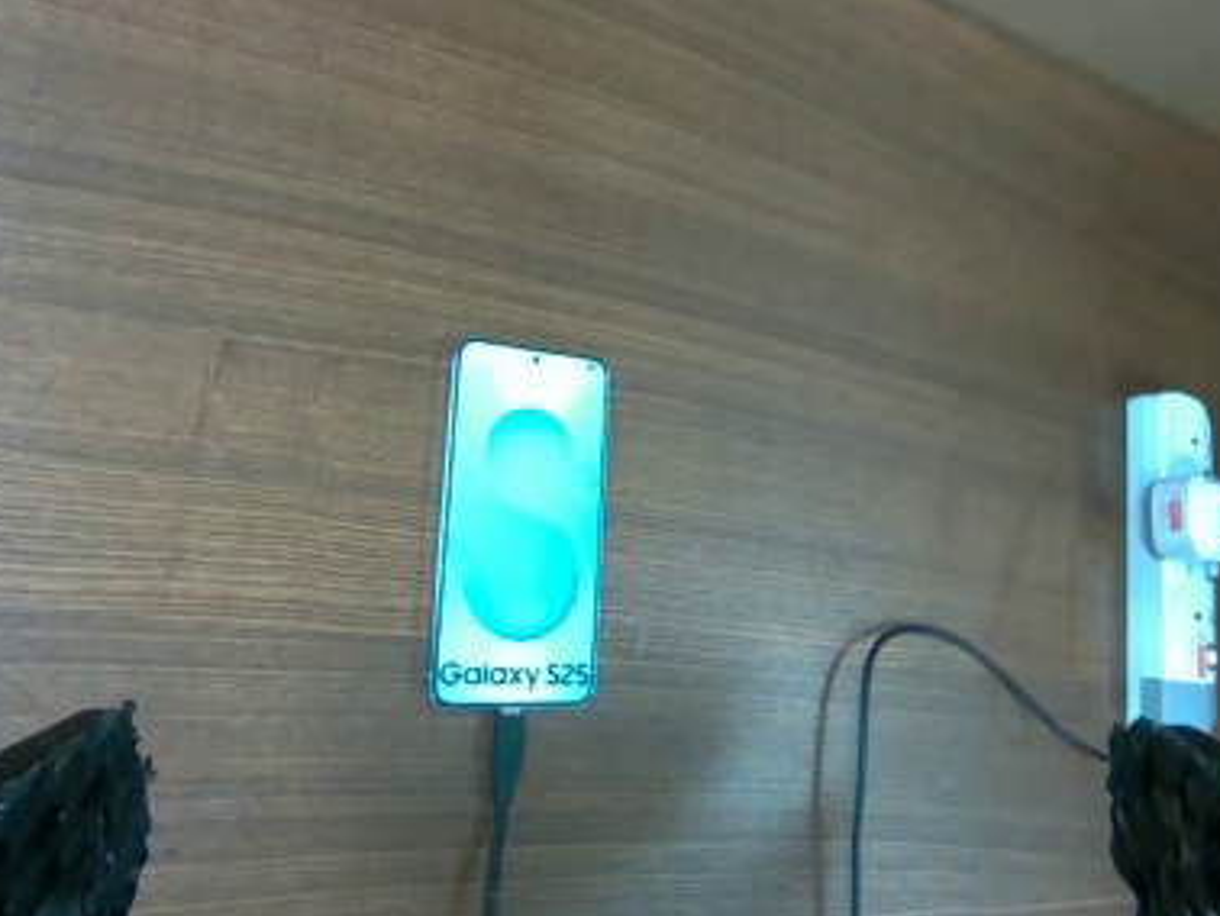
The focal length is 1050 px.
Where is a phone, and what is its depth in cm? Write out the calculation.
Location: (530, 395)
Edge pixels: (512, 704), (529, 350)
Size in pixels = √((529 - 512)² + (704 - 350)²) = 354 px
Physical size ≈ 14.4 cm
Distance = focal length · physical size / size in pixels = 1050 · 14.4 / 354 = 42.7 cm
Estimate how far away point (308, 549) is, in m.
0.391
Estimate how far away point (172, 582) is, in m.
0.366
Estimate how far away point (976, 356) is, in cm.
59.7
